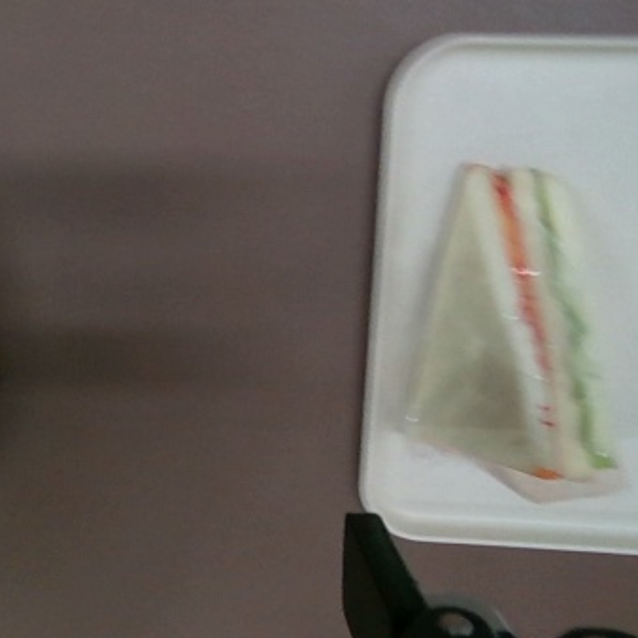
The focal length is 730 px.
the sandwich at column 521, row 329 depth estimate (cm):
37.4
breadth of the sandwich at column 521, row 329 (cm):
8.7
